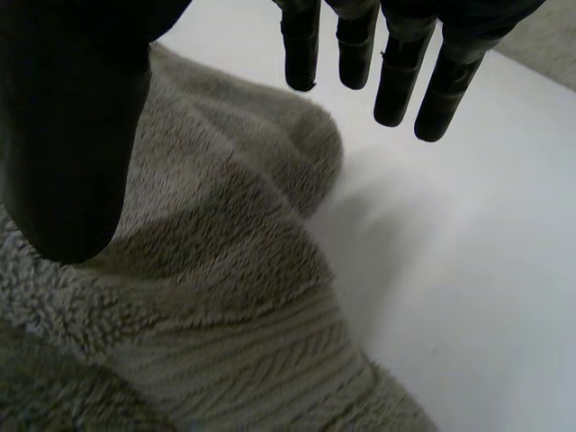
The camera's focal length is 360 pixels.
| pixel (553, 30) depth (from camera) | 503 mm |
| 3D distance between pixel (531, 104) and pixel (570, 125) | 51 mm |
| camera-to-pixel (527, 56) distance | 534 mm |
